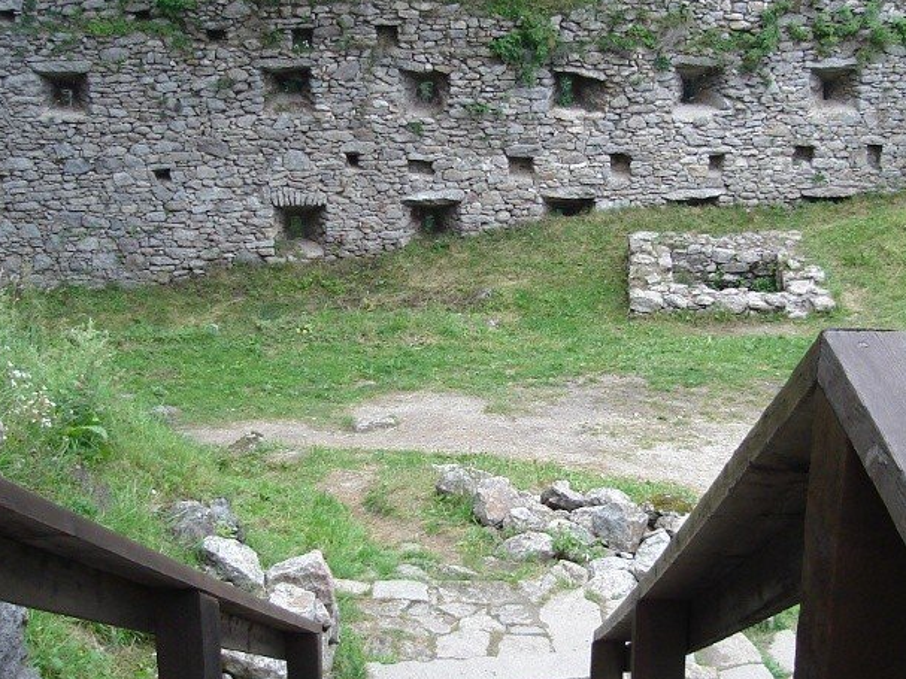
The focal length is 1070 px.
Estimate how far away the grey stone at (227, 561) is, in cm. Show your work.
Edges: (198, 545), (265, 577)
Actual span ~ 28.5 cm
Apparent span = sqrt((265 - 198)**2 + (577 - 545)**2) = 74 px
Depth = focal length * actual span / apparent span = 1070 * 28.5 / 74 = 412.1 cm
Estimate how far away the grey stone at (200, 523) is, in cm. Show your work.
Edges: (168, 526), (238, 518)
Actual span ~ 30.6 cm
Apparent span = sqrt((238 - 168)**2 + (526 - 518)**2) = 70 px
Depth = focal length * actual span / apparent span = 1070 * 30.6 / 70 = 467.7 cm
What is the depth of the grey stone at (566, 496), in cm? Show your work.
Edges: (540, 496), (584, 496)
Actual span ~ 24.8 cm
Apparent span = 584 - 540 = 44 px
Depth = focal length * actual span / apparent span = 1070 * 24.8 / 44 = 603.1 cm
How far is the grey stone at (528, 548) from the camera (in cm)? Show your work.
Edges: (502, 547), (554, 545)
Actual span ~ 26.1 cm
Apparent span = sqrt((554 - 502)**2 + (547 - 545)**2) = 52 px
Depth = focal length * actual span / apparent span = 1070 * 26.1 / 52 = 537.1 cm
